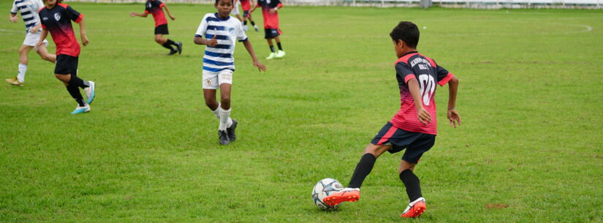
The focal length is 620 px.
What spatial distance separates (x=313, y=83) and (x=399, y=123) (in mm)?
8061

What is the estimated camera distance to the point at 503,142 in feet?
27.7

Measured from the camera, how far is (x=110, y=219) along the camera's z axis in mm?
5434

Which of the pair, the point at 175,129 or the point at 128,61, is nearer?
the point at 175,129

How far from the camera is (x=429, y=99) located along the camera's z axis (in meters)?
5.40

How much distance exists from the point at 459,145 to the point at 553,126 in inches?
78.6

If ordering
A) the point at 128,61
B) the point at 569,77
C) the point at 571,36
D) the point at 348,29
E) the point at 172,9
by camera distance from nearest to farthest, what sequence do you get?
the point at 569,77 → the point at 128,61 → the point at 571,36 → the point at 348,29 → the point at 172,9

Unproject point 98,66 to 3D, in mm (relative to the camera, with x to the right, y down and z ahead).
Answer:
(-5172, -1135, 15859)

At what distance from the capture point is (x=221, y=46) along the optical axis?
8367 mm

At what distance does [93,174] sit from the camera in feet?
22.6

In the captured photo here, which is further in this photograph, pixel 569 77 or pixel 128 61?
pixel 128 61

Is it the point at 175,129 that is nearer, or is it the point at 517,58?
the point at 175,129

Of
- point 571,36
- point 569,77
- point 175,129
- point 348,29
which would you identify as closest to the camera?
point 175,129

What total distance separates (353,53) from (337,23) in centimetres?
1277

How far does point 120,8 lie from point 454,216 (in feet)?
133

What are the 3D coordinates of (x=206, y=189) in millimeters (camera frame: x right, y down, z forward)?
(-973, 794, 6383)

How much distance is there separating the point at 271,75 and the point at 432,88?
938 centimetres

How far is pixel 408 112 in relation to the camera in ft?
17.6

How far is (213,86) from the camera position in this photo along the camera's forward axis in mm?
8422

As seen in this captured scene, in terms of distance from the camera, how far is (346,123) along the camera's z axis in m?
9.70

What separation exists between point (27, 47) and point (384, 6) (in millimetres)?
35718

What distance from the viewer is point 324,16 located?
1444 inches

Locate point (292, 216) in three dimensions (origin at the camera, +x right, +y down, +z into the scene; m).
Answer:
(-0.08, 0.93, 5.57)
